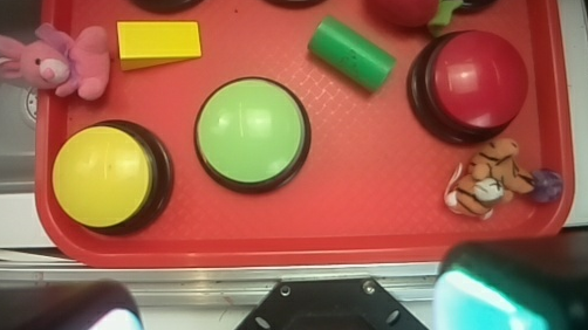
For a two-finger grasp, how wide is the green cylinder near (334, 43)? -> 28 mm.
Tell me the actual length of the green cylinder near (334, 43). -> 60 mm.
